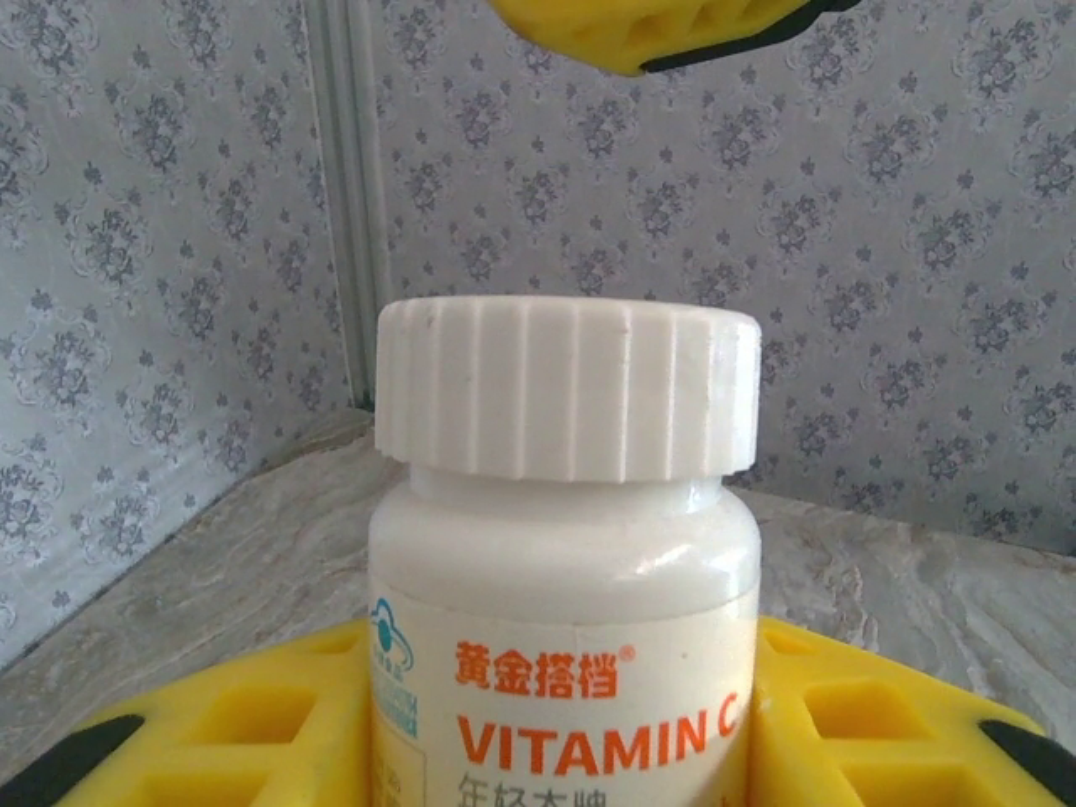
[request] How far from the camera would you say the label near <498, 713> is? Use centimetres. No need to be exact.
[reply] 6 cm, roughly.
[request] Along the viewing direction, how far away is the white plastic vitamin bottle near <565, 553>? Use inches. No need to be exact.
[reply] Approximately 2 in.
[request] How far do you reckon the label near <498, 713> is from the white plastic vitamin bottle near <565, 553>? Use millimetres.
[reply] Best guess: 15 mm.
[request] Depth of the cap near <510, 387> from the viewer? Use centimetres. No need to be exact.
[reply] Roughly 5 cm.
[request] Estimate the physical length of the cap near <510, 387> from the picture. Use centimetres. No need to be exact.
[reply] Around 4 cm, longest side.
